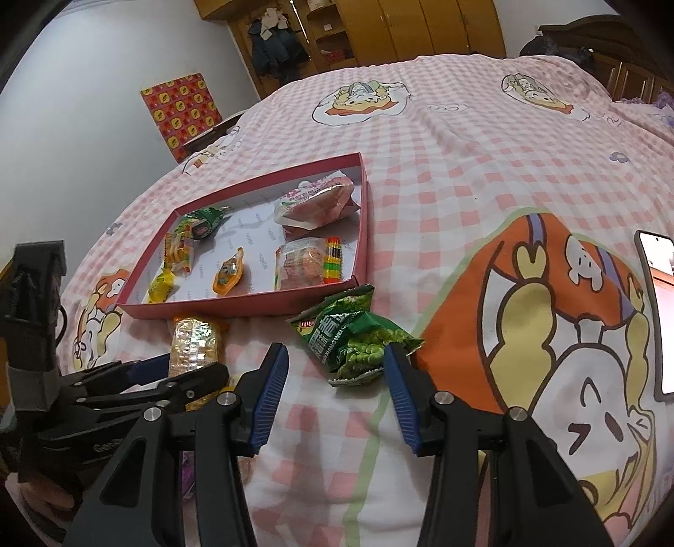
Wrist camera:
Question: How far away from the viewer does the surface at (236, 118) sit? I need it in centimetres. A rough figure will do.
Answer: Approximately 185 centimetres

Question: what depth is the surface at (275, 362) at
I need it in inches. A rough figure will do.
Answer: Approximately 4 inches

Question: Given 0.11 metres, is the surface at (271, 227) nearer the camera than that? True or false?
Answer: False

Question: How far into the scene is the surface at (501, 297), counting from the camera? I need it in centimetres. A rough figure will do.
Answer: Approximately 13 centimetres

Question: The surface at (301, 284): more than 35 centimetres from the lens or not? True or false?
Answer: False

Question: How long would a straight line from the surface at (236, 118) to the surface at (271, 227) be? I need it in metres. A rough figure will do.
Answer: Approximately 2.29 metres

